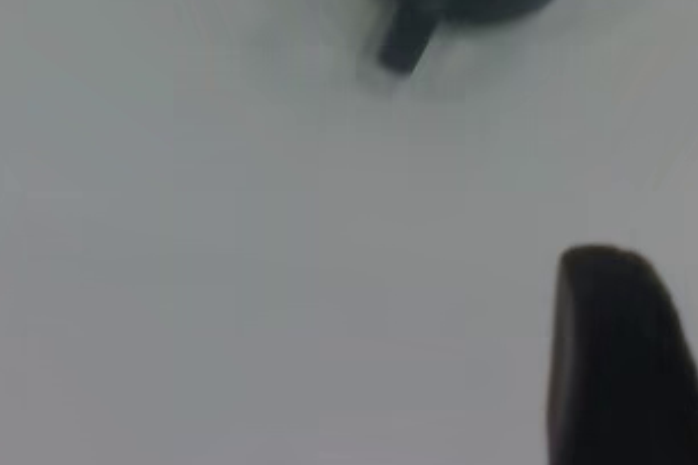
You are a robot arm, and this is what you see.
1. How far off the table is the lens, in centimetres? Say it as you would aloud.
forty-seven centimetres
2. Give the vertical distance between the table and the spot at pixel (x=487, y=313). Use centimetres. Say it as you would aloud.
zero centimetres
